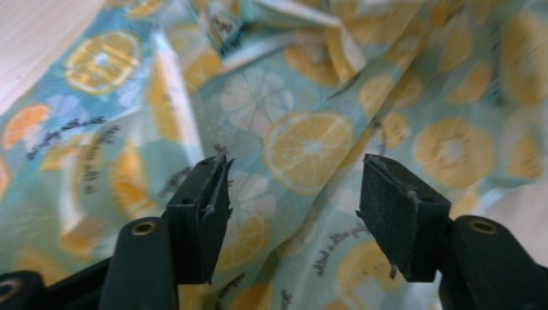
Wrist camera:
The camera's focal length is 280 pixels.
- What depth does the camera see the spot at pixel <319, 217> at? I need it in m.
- 0.172 m
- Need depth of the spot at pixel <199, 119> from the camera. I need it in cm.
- 15.3 cm
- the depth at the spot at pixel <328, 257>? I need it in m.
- 0.165 m
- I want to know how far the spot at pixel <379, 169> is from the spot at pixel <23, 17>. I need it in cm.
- 38.4 cm
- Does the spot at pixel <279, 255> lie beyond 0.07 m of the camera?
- Yep
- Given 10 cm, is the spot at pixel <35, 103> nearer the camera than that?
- Nope
